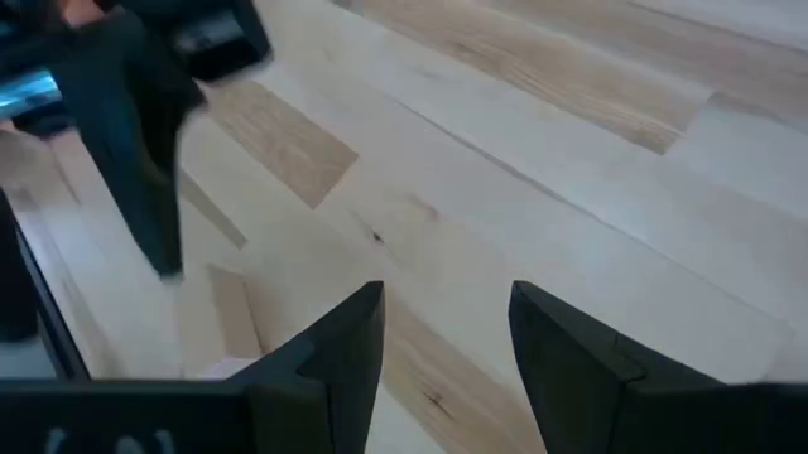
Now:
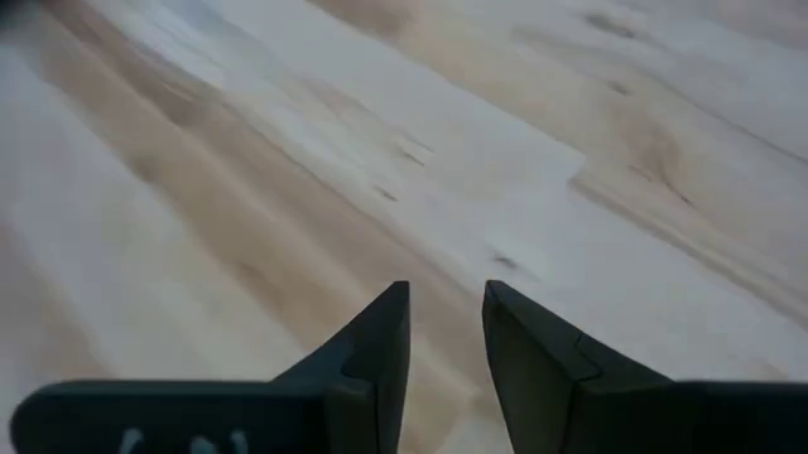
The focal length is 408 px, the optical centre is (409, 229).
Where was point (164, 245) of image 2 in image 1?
[374, 46]
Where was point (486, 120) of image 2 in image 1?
out of view
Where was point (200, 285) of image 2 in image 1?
[414, 66]
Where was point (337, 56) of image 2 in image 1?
out of view
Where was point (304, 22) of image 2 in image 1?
out of view
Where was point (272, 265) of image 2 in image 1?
[482, 38]
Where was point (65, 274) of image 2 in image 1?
[286, 84]
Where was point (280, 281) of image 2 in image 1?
[493, 48]
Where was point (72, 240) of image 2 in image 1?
[287, 60]
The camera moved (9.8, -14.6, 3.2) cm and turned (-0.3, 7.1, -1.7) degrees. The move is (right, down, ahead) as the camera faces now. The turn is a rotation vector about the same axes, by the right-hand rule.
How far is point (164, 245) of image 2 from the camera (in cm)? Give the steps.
In image 1: (374, 46)
Lens distortion: small
Without the rotation = (374, 46) rotated by (0.3, -7.1, 1.7) degrees = (328, 38)
Disparity in y = 38 − 245 = -207 px
Pixels from centre = 38 − 229 = -191 px
Depth = (focal length × move down − pixels from centre × move ahead) / disparity = (408 × (-14.6) − (-191) × 3.2) / (-207) = (-5956.8 − (-611.2)) / (-207) = -5345.6 / (-207) = 25.8 cm
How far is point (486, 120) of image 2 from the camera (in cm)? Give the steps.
In image 1: out of view, so can't triangulate
Depth by eye ≈ 24.0 cm
